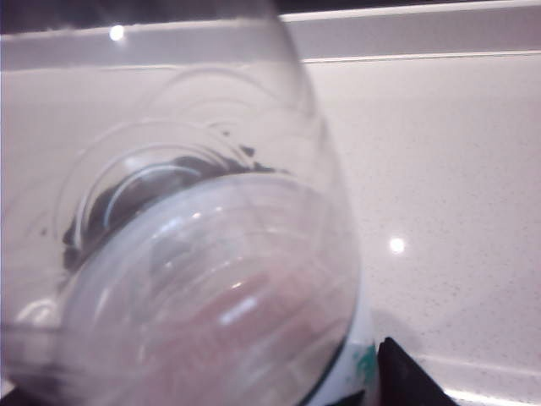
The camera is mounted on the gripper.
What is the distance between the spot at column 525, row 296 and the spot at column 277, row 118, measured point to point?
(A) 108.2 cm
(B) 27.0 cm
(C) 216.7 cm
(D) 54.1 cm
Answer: (B) 27.0 cm
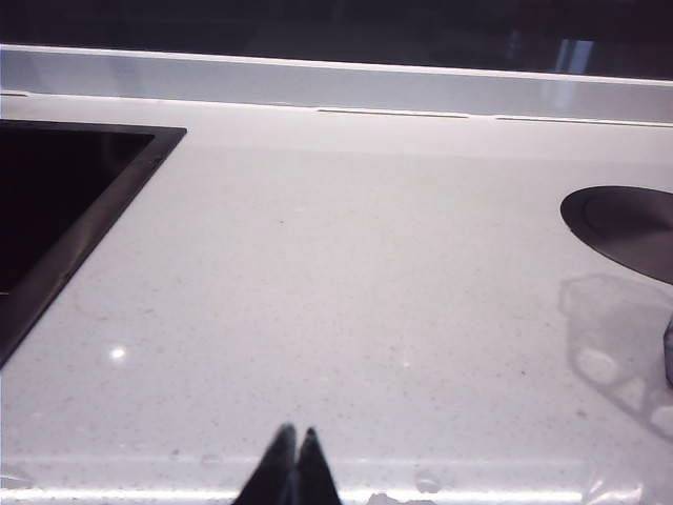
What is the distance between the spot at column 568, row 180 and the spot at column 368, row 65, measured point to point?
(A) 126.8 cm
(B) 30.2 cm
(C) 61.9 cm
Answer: (B) 30.2 cm
